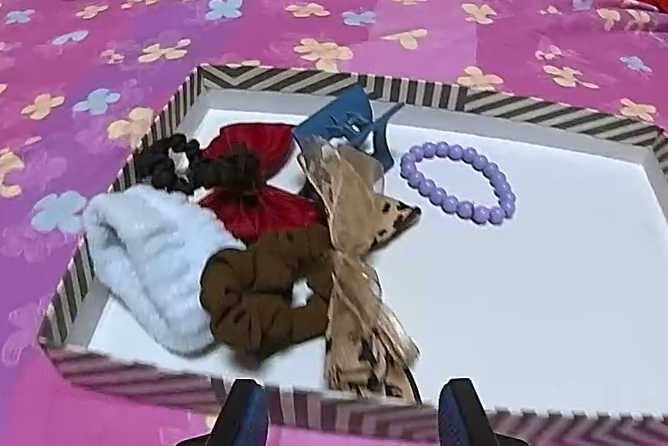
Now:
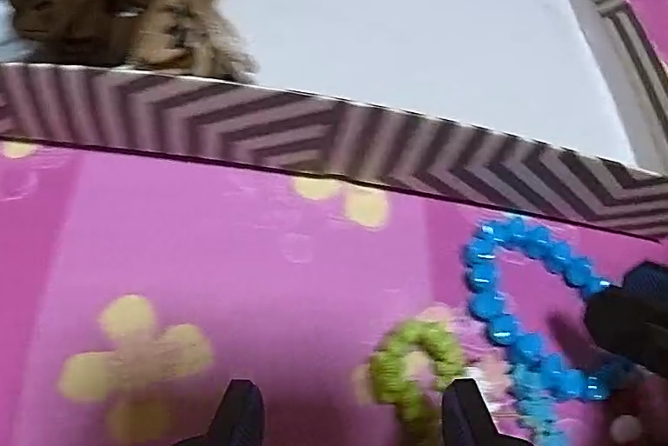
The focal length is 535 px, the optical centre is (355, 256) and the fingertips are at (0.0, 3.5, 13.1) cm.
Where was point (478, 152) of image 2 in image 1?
[599, 428]
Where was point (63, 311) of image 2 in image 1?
out of view
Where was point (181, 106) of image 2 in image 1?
[374, 414]
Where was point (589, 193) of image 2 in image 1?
out of view
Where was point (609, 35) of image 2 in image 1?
out of view
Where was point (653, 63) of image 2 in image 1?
out of view
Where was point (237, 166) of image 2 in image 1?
[412, 441]
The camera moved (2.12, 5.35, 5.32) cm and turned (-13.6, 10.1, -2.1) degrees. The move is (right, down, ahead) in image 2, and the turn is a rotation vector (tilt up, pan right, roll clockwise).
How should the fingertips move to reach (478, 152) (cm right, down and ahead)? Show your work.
Match in image 1: (599, 428)
Lens distortion: too large to triangulate
Depth by eye ≈ 15.6 cm
Right of the camera = (x - centre x) · depth / focal length = (478 - 355) · 15.6 / 535 = 3.6 cm
Down from the camera = (y - centre y) · depth / focal length = (152 - 256) · 15.6 / 535 = -3.0 cm
Offset = (right, down, depth) - fingertips = (3.6, -3.0, 15.6) - (0.0, 3.5, 13.1) = (3.6, -6.5, 2.5) cm
Would the fingertips close on that exact spot? no
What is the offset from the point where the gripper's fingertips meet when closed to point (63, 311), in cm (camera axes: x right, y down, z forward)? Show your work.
Match in image 1: out of view, so can't triangulate
Depth by eye ≈ 13.5 cm
Right of the camera ≈ -8.2 cm
Down from the camera ≈ 1.6 cm
Offset = (right, down, depth) - fingertips = (-8.2, 1.6, 13.5) - (0.0, 3.5, 13.1) = (-8.2, -1.9, 0.4) cm
Would the fingertips close on that exact spot? no
